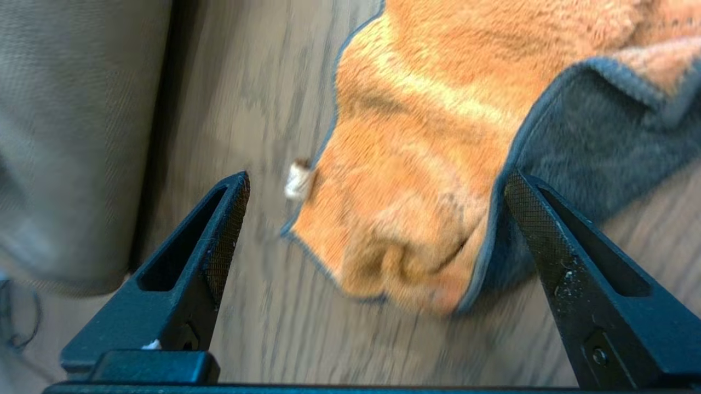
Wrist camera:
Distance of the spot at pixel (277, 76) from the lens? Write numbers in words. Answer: Twenty-seven centimetres
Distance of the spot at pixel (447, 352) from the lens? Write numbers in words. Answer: Twenty-one centimetres
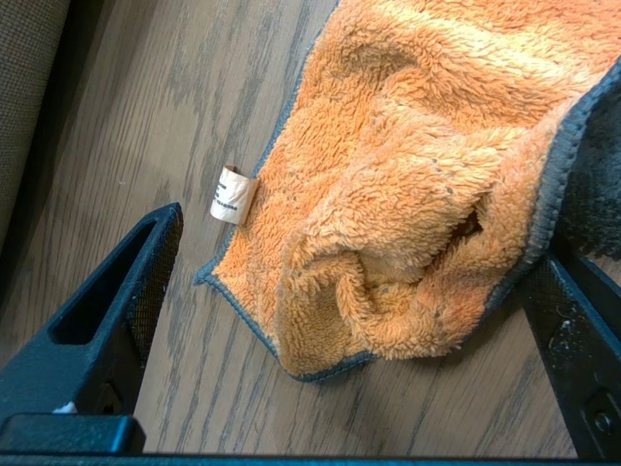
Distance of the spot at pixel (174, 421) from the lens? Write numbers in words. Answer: Twenty-five centimetres
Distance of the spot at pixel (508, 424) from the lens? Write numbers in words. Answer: Fourteen centimetres
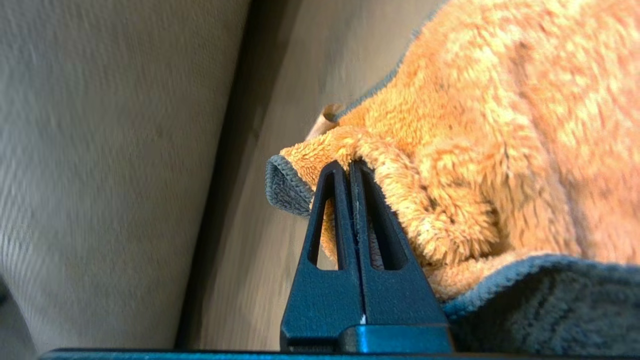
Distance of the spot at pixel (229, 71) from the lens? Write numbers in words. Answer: Twenty-three centimetres
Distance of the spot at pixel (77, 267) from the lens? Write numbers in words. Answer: Twenty-three centimetres
